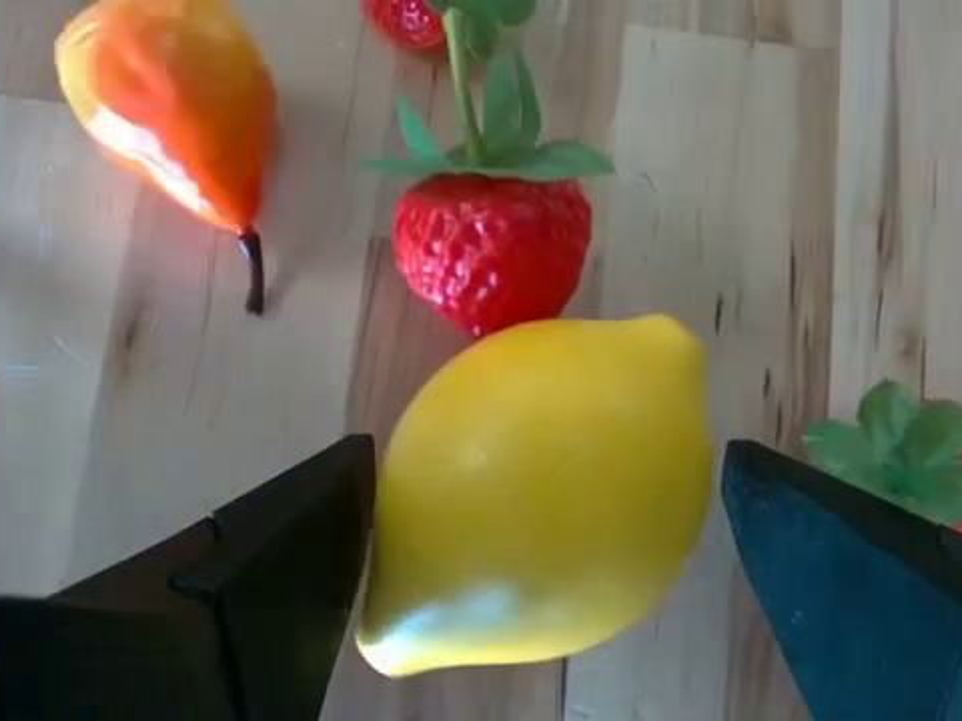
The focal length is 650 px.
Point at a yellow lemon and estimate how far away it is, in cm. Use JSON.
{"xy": [542, 491], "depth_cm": 8.0}
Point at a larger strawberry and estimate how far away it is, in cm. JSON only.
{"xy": [494, 211], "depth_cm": 9.3}
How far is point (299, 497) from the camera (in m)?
0.082
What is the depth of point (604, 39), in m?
0.127
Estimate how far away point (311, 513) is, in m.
0.078
